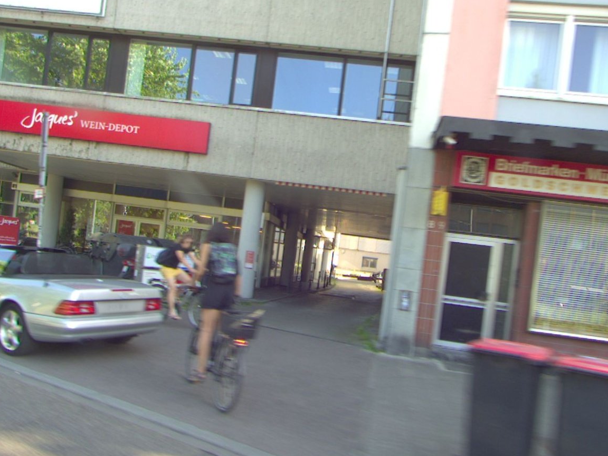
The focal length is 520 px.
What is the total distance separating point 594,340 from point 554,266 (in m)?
1.39

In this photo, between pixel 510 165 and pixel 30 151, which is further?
pixel 30 151

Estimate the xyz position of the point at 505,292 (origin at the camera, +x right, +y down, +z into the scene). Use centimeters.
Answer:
(377, 115, 961)

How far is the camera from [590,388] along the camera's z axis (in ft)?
11.2

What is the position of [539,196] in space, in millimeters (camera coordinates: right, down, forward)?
(4046, -509, 8905)

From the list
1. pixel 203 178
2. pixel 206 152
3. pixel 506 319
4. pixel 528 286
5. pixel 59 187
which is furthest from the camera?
pixel 59 187

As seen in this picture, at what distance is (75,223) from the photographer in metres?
21.9

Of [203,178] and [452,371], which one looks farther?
[203,178]

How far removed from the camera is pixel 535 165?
893 cm

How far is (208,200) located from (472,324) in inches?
569

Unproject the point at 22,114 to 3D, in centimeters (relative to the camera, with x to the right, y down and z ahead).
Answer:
(-855, -329, 1625)

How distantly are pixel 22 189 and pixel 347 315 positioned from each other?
15.7 m

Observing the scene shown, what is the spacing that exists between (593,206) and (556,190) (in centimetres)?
70

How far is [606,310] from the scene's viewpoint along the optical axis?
909 cm

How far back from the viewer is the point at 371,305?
67.4 ft

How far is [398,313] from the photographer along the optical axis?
9.23 m

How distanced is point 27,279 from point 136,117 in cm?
1012

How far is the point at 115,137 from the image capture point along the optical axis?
52.2 feet

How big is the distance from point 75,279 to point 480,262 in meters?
6.96

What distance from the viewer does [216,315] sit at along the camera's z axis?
18.1 feet

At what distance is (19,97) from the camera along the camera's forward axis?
1646cm

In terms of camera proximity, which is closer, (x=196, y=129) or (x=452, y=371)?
(x=452, y=371)

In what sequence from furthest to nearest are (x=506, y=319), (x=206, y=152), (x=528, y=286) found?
(x=206, y=152), (x=506, y=319), (x=528, y=286)
